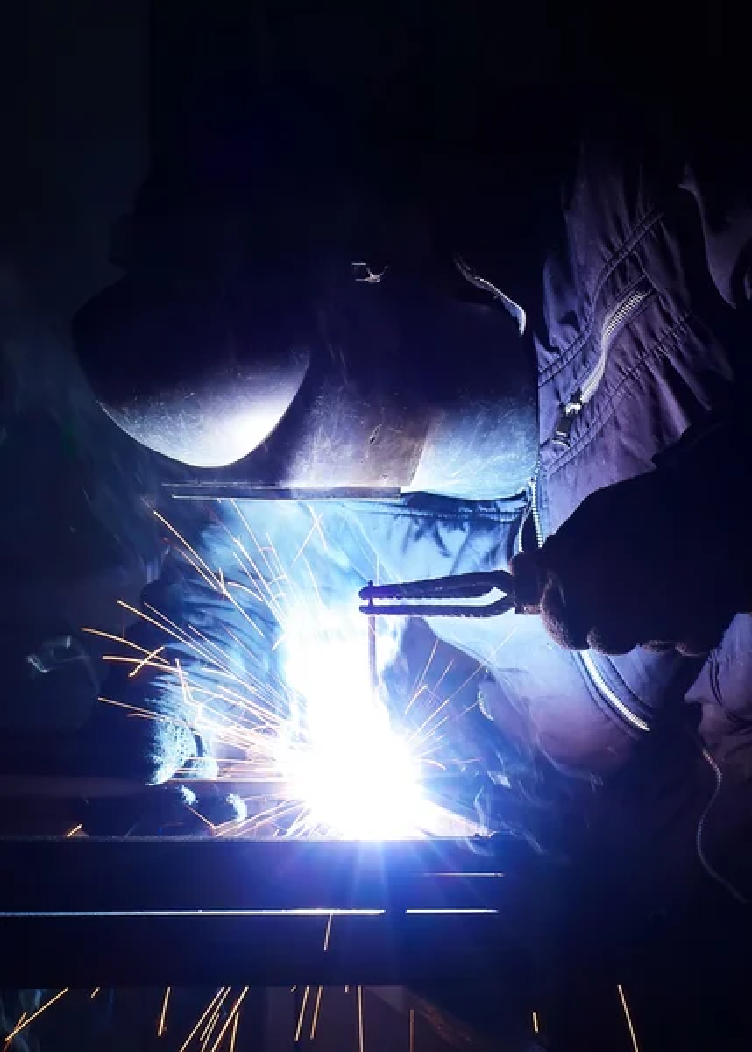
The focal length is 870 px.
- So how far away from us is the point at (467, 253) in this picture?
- About 64.3 centimetres.
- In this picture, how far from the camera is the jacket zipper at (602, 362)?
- About 60.9 centimetres.
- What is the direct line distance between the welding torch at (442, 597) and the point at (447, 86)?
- About 38.9 centimetres.
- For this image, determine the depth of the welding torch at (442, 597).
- About 54.5 centimetres.
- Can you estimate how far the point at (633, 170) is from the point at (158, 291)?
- About 32.5 centimetres.
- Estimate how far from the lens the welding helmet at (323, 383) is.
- About 61.6 centimetres.
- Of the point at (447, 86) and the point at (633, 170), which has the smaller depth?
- The point at (633, 170).
